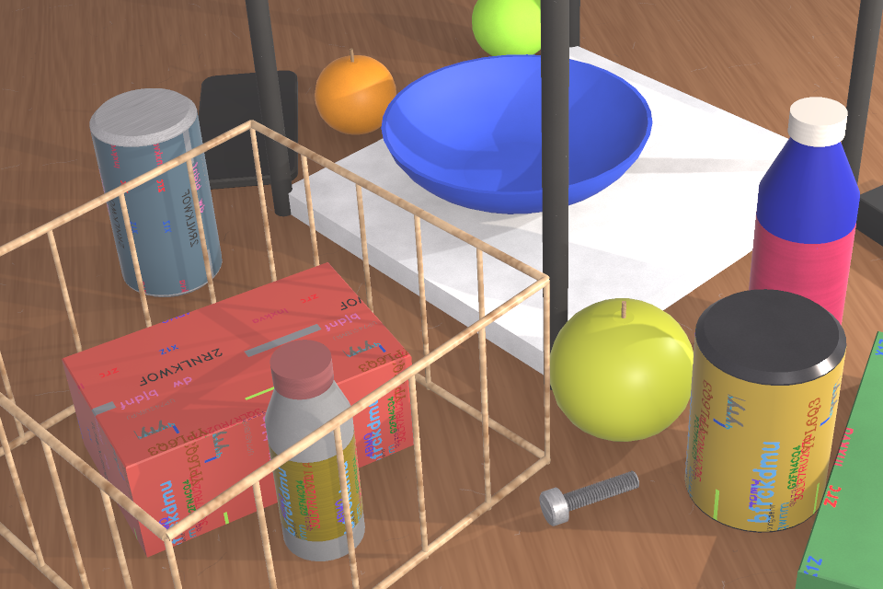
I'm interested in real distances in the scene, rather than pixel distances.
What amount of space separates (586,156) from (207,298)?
0.920 ft

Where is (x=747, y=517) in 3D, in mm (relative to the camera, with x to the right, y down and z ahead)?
(158, 115, 772)

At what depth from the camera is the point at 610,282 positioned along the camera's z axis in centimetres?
93.1

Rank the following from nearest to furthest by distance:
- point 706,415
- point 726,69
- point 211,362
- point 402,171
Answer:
1. point 706,415
2. point 211,362
3. point 402,171
4. point 726,69

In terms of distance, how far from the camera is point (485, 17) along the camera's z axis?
3.832 ft

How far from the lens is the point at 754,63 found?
1177 mm

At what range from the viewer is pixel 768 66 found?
117.3 centimetres

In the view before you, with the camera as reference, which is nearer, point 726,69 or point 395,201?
point 395,201

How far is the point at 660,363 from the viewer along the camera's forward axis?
798 mm

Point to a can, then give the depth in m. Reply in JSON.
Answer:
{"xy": [762, 409], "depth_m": 0.726}

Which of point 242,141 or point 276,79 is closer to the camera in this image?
point 276,79

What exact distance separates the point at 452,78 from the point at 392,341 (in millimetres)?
314

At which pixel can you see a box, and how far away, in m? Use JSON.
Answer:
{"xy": [215, 391], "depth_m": 0.792}

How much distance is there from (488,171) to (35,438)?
357 millimetres

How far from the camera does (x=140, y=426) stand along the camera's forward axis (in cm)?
77.3

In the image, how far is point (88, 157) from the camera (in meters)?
1.113

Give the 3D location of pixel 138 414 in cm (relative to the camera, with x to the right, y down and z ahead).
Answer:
(-15.8, 6.3, 78.0)

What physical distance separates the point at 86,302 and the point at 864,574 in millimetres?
521

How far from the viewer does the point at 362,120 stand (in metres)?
1.092
